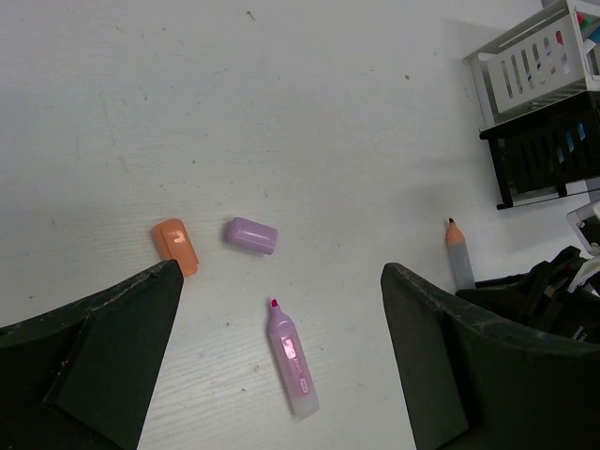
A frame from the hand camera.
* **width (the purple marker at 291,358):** 24 millimeters
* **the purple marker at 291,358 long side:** 105 millimeters
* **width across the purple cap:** 23 millimeters
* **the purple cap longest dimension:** 41 millimeters
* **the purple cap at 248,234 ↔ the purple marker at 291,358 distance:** 110 millimeters
